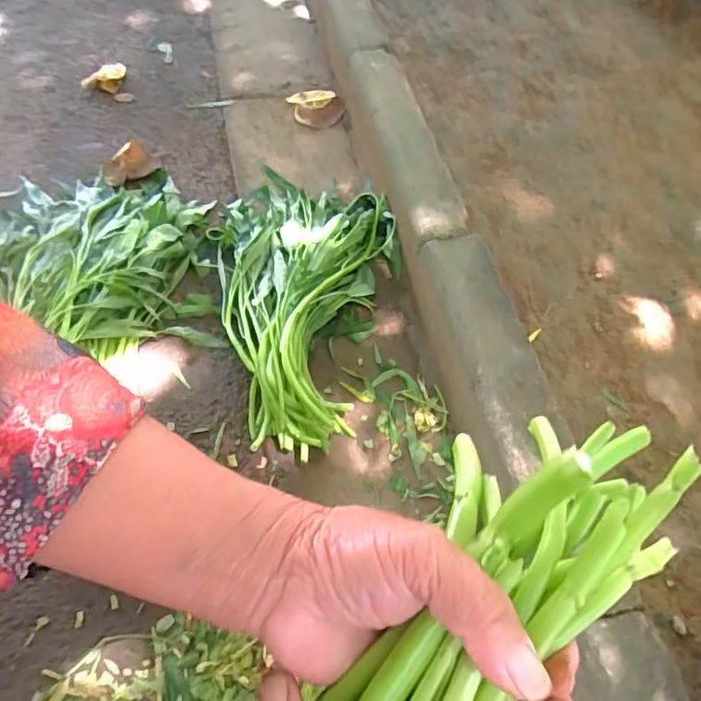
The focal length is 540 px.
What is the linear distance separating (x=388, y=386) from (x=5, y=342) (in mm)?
601

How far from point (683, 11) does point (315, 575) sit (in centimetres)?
135.5

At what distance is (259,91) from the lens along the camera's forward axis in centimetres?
109.8

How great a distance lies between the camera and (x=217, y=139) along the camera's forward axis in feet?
3.374

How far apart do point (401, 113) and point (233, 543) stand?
33.10 inches

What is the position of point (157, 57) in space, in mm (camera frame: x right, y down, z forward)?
(-412, -626, 1144)

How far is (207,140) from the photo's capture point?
1021 mm

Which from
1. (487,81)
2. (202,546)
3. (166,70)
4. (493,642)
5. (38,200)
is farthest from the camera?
(166,70)

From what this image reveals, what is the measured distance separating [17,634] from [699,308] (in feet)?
3.079

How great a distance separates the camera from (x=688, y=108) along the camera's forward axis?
0.997 metres

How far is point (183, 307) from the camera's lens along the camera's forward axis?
81.4 centimetres

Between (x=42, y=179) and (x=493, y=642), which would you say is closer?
(x=493, y=642)

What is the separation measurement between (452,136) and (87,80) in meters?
0.733

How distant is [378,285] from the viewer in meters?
0.879

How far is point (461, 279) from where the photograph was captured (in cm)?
73.0

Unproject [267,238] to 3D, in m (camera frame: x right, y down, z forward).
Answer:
(-0.132, -0.178, 0.856)

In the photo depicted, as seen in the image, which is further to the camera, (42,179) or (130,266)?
(42,179)

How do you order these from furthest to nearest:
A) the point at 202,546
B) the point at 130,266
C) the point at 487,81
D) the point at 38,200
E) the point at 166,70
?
1. the point at 166,70
2. the point at 487,81
3. the point at 38,200
4. the point at 130,266
5. the point at 202,546

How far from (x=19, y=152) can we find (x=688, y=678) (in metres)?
1.235

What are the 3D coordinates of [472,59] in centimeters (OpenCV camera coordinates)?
(23.2, -55.2, 101.9)

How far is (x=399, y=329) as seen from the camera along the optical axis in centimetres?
83.2

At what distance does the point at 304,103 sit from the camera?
1064mm

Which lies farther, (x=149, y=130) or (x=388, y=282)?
(x=149, y=130)
